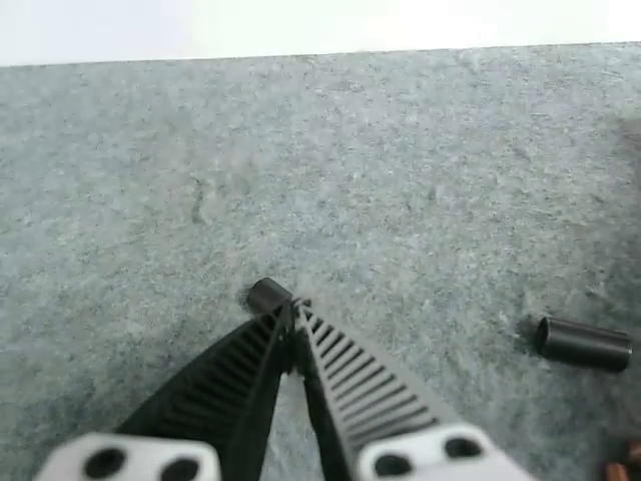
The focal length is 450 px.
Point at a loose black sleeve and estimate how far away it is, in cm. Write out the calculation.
Pixel: (267, 295)
Edges: (249, 308), (282, 287)
Apparent size = √((282 − 249)² + (308 − 287)²) = 39 px
Real size ≈ 1.9 cm
Depth = focal length × real size ÷ apparent size = 450 × 1.9 ÷ 39 = 21.9 cm
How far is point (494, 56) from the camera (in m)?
0.395
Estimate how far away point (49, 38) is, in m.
0.407
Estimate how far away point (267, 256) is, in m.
0.250
